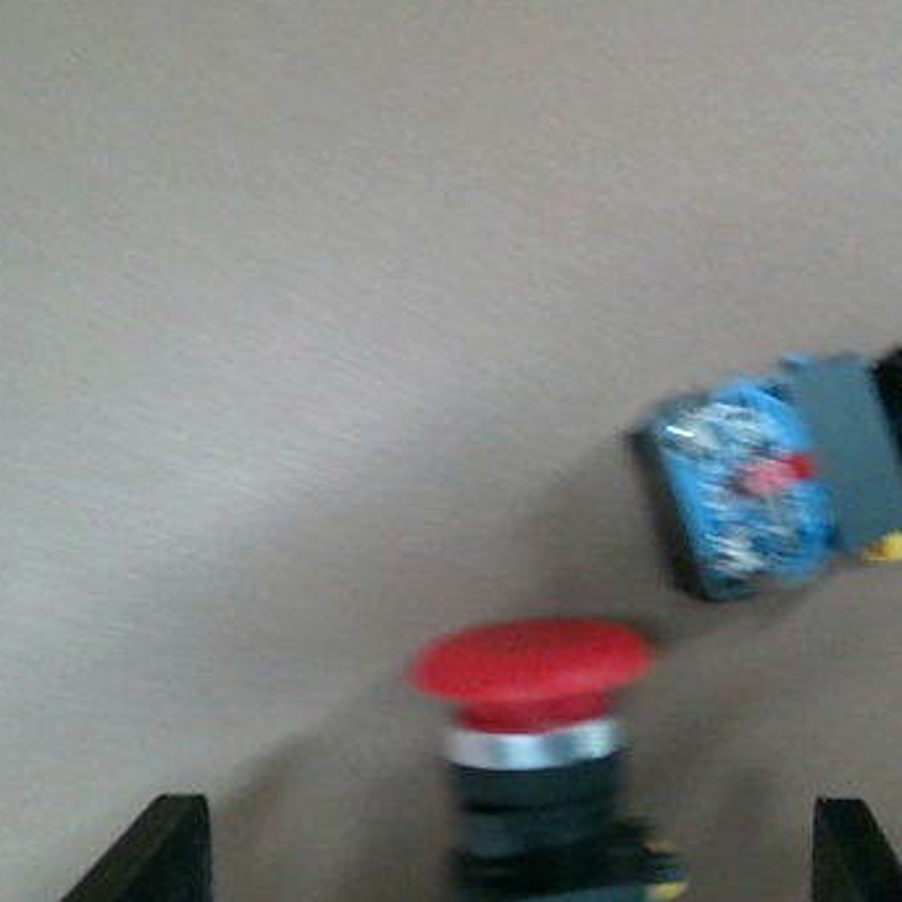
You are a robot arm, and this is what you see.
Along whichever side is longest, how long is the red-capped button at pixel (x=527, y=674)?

The true length of the red-capped button at pixel (x=527, y=674), not its pixel size, is 0.037 m.

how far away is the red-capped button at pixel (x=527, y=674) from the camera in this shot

The distance from the camera to the red-capped button at pixel (x=527, y=674) is 0.163 m.

